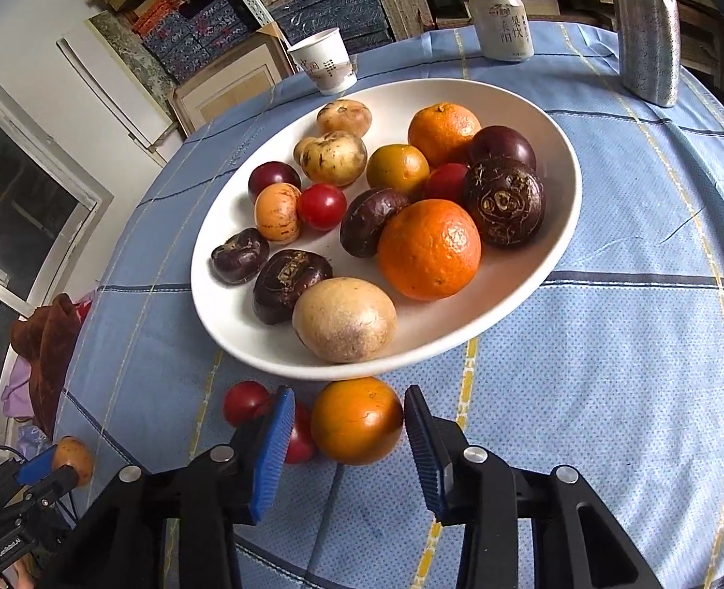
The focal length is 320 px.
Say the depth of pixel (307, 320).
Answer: 5 in
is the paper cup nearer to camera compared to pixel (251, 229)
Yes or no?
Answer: no
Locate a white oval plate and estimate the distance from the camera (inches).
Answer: (495, 284), 5 in
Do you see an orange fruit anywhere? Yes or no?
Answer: yes
